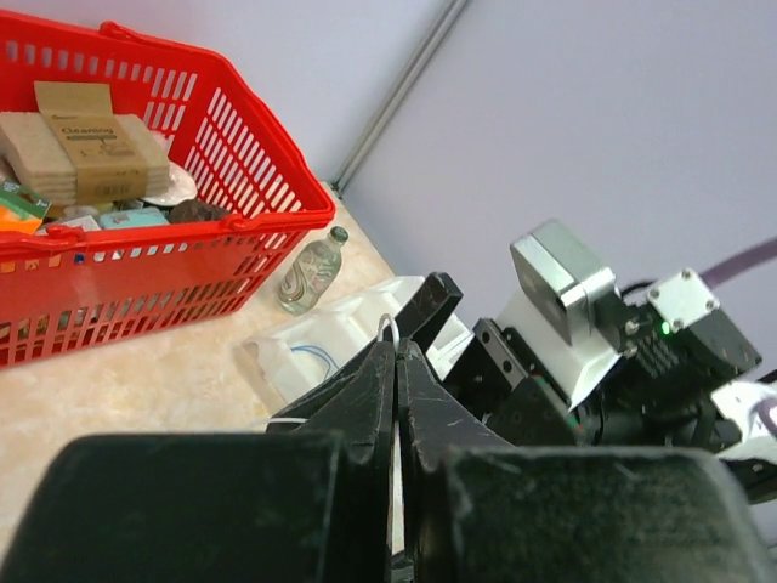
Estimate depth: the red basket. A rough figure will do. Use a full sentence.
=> The camera is separated from the red basket by 0.44 m.
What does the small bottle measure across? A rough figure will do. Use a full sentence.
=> From the image, the width of the small bottle is estimated at 0.06 m.
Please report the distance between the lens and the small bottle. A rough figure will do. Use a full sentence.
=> The z-distance from the camera to the small bottle is 0.70 m.
